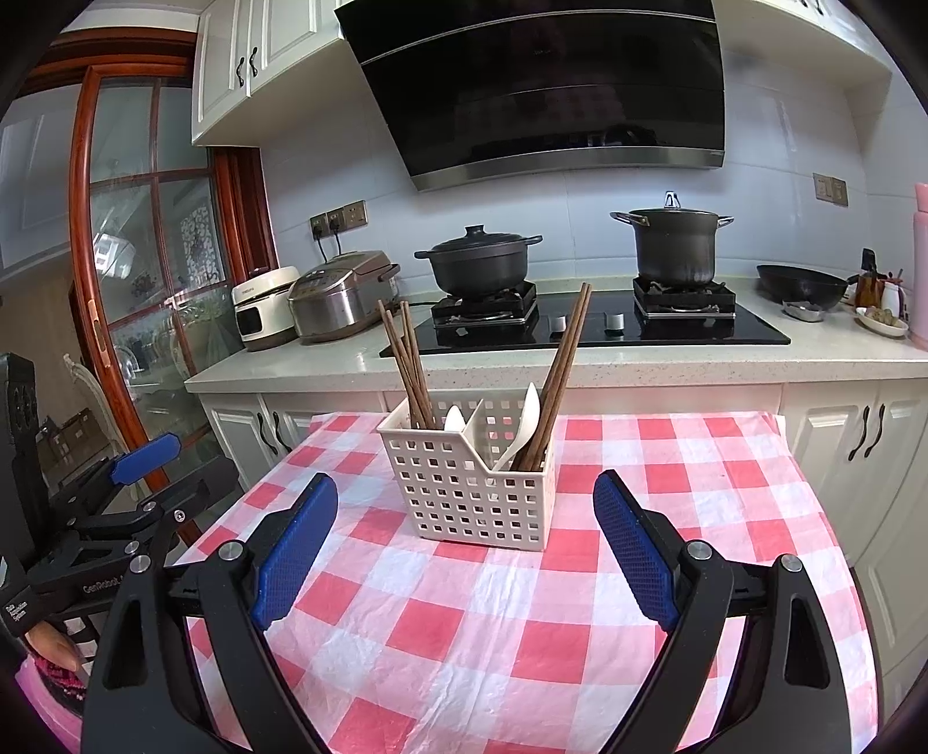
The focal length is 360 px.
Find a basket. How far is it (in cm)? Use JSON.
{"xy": [456, 501], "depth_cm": 32.4}
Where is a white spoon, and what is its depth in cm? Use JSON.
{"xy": [529, 412], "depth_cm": 30.3}
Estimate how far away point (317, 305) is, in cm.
86.6
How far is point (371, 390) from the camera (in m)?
0.65
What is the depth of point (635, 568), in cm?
7.9
